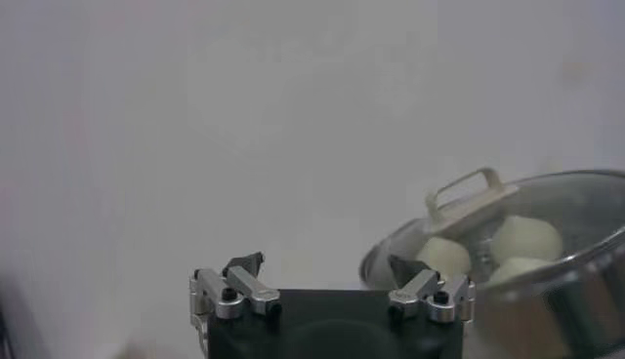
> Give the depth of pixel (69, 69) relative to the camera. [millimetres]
Approx. 666 millimetres.
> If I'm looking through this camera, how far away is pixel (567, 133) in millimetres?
Approx. 713 millimetres.
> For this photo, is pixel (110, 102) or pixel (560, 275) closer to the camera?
Pixel (560, 275).
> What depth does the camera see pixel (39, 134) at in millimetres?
Approx. 660 millimetres.
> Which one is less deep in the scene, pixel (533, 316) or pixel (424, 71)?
Pixel (533, 316).
